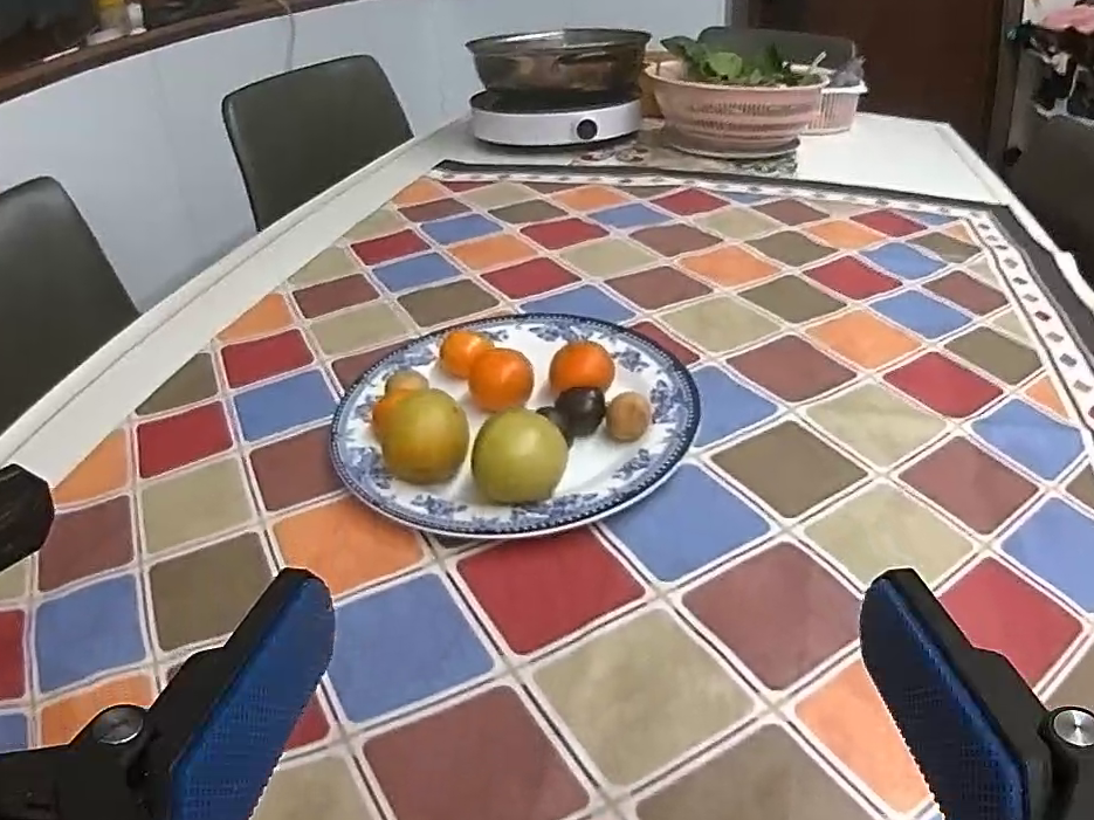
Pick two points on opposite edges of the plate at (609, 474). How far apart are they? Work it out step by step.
True span: about 21.6 cm
Opposite edges: (329, 443), (699, 409)
Apparent span = sqrt((699 - 329)^2 + (443 - 409)^2) = 372 px
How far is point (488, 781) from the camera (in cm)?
23.9
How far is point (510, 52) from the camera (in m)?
0.892
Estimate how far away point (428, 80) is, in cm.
199.6
